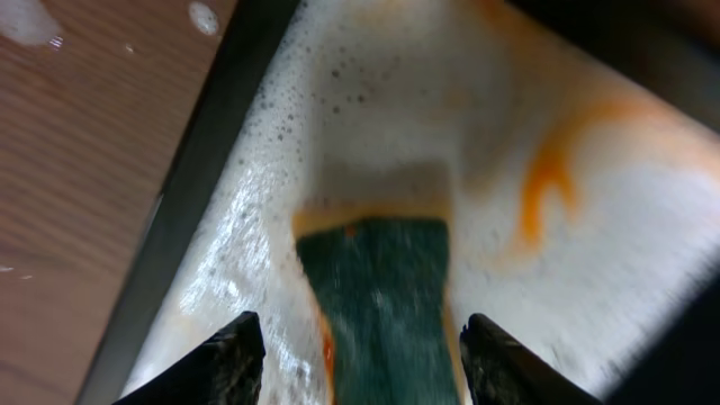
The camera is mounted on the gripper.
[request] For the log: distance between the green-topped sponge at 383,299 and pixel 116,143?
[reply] Approx. 4.6 in
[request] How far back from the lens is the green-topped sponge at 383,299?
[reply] Approx. 5.3 in
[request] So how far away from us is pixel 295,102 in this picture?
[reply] Approx. 4.9 in
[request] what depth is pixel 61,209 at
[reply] Approx. 5.8 in
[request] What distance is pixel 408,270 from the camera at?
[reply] Approx. 5.4 in
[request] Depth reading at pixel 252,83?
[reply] Approx. 5.0 in
